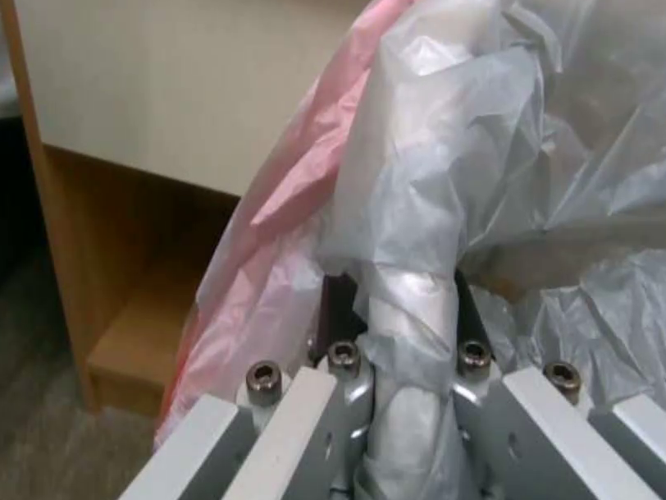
lens-to-point at (292, 25) distance: 28.2 centimetres.
the point at (317, 52) distance to camera: 28.7 centimetres.
direct distance the point at (174, 297)–the point at (292, 25): 37.3 centimetres.
farther one between the point at (66, 351) and the point at (308, 11): The point at (66, 351).
the point at (91, 16) or the point at (174, 297) nearer camera: The point at (91, 16).
the point at (31, 401) range from camera: 50.0 centimetres.
